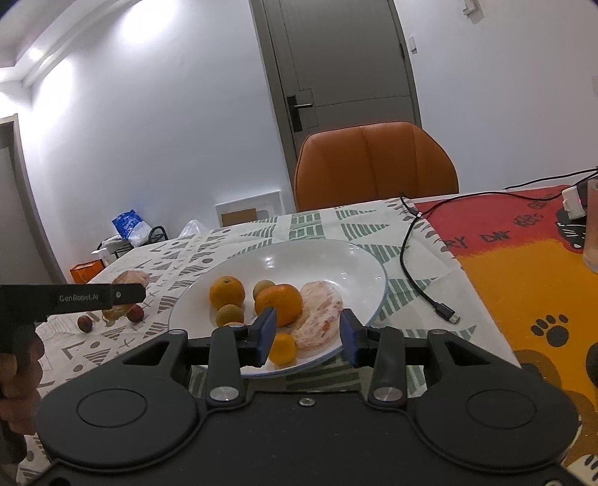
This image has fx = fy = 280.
Q: Guess how far the surface at x=157, y=211 is from the lens. Roughly is fine.
A: Looks like 1.9 m.
Q: Between the surface at x=436, y=270 and the surface at x=405, y=110, which is at greater depth?
A: The surface at x=405, y=110 is the farther one.
Q: What is the distance between the camera and the surface at x=133, y=199? Roughly is fine.
A: Depth: 1.9 m.
Q: Nearer to camera: the surface at x=317, y=44, or the surface at x=83, y=170?
A: It looks like the surface at x=317, y=44 is nearer.
Q: I want to know how far the surface at x=206, y=24 is from the camera. Roughly is fine.
A: Approximately 1.3 m.
